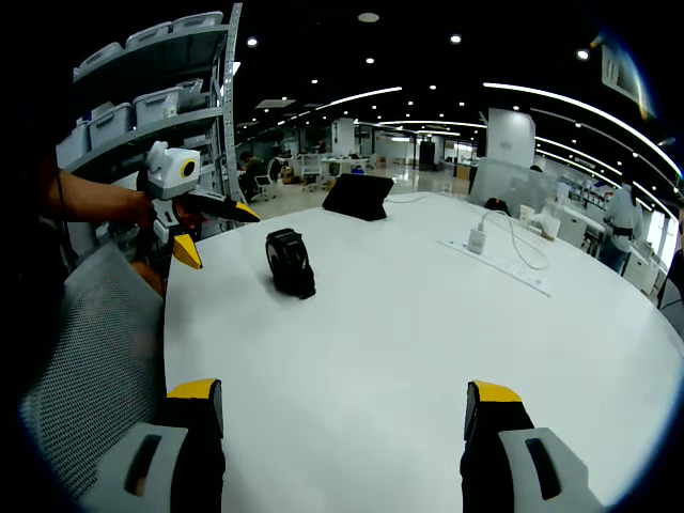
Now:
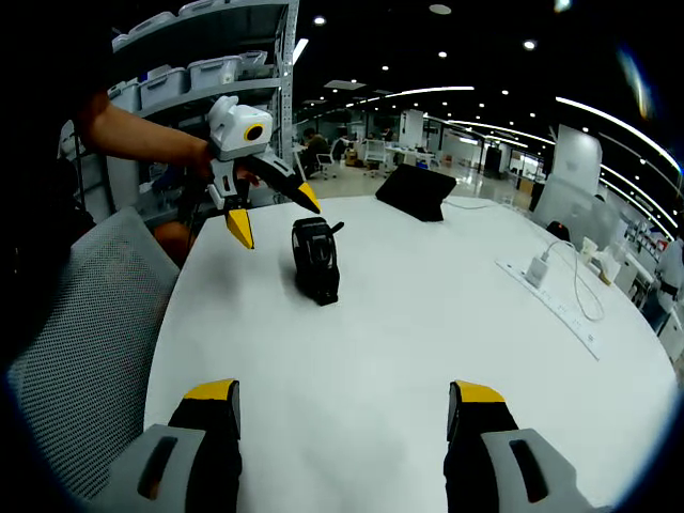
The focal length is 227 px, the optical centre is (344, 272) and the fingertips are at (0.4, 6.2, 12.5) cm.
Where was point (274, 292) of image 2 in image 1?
[258, 296]
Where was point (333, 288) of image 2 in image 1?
[311, 282]
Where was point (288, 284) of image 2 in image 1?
[268, 289]
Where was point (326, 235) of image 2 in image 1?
[298, 241]
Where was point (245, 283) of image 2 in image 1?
[229, 294]
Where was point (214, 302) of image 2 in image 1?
[203, 317]
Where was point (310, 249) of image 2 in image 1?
[287, 254]
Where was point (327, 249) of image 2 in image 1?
[301, 251]
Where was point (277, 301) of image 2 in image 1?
[263, 303]
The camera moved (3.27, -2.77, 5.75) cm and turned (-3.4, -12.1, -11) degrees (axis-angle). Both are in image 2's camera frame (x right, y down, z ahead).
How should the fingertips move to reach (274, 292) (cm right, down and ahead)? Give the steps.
In image 1: (258, 296)
Lens distortion: too large to triangulate
Estimated depth ≈ 29.6 cm
Right of the camera ≈ -9.6 cm
Down from the camera ≈ 2.7 cm
Offset = (right, down, depth) - fingertips = (-9.6, 2.7, 29.6) - (0.4, 6.2, 12.5) = (-10.0, -3.5, 17.1) cm
Would closing now pinch that exact spot? no
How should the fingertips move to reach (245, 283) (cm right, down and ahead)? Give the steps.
In image 1: (229, 294)
Lens distortion: too large to triangulate
Estimated depth ≈ 31.0 cm
Right of the camera ≈ -14.6 cm
Down from the camera ≈ 1.7 cm
Offset = (right, down, depth) - fingertips = (-14.6, 1.7, 31.0) - (0.4, 6.2, 12.5) = (-15.0, -4.5, 18.5) cm
Would closing now pinch that exact spot? no
